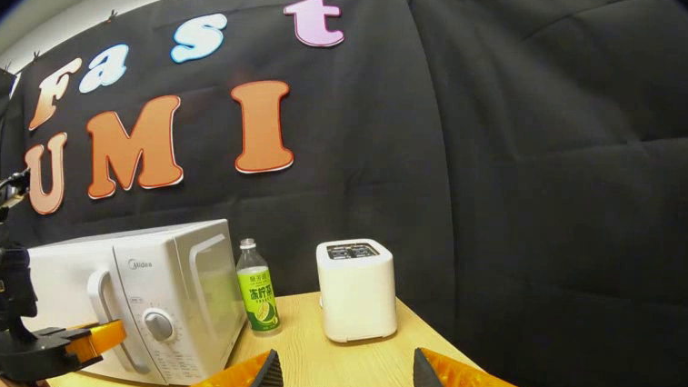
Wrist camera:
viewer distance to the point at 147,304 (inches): 10.8
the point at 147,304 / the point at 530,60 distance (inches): 37.0
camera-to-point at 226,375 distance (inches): 4.0
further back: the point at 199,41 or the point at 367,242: point at 199,41
